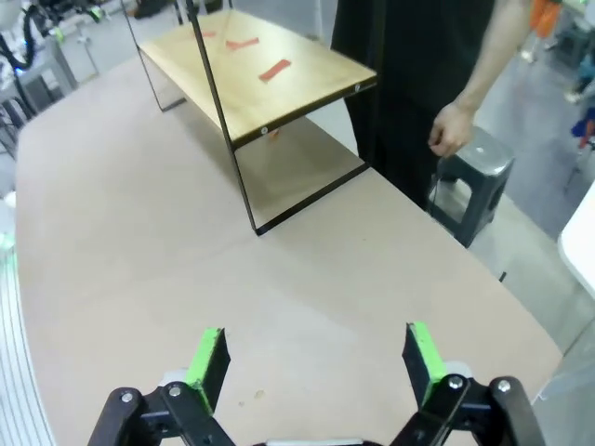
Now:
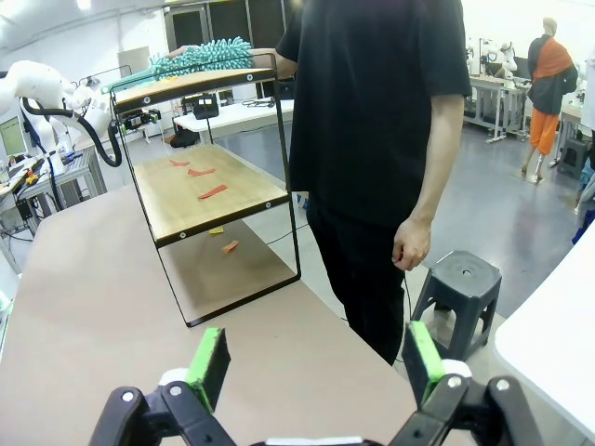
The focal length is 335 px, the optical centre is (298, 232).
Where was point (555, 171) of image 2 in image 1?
[550, 55]
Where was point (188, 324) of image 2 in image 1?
[257, 231]
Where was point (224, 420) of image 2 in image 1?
[337, 345]
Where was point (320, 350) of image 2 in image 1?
[416, 251]
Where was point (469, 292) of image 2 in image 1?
[485, 170]
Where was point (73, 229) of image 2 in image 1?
[62, 131]
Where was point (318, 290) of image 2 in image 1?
hidden
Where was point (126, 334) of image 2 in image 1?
[179, 256]
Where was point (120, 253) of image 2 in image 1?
[133, 150]
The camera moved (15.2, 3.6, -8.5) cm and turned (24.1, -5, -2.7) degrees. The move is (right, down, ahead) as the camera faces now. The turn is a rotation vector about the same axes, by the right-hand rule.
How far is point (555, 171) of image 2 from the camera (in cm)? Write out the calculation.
In image 1: (550, 55)
Lens distortion: too large to triangulate
Depth ~ 266.6 cm
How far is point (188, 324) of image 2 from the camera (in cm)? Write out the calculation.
In image 1: (257, 231)
Lens distortion: too large to triangulate
Depth ~ 49.5 cm
